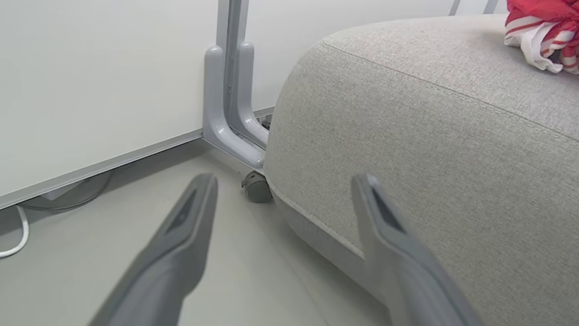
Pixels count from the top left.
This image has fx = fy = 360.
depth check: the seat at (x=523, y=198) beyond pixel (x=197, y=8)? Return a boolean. False
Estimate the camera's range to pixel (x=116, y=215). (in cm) About 59 centimetres.
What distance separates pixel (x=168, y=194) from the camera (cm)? About 66 centimetres.
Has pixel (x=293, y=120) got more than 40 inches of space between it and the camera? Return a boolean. False
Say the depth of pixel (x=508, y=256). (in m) About 0.31 metres.
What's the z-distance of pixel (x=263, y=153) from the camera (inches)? About 28 inches.
